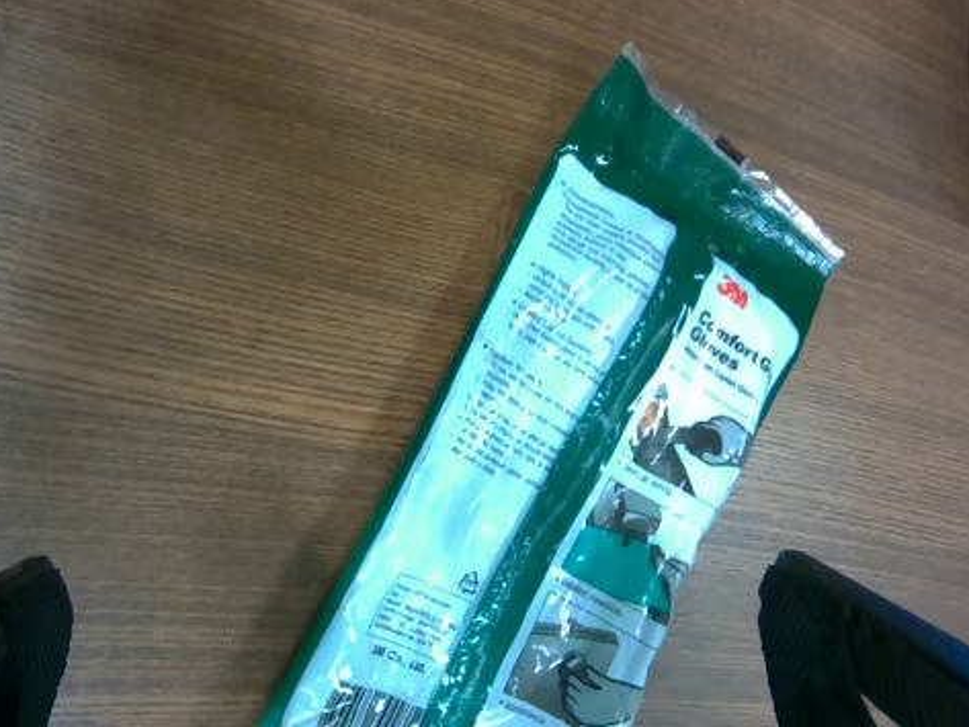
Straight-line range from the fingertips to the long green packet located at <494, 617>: 144 millimetres.
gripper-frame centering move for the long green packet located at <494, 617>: Right 27 millimetres, down 106 millimetres.
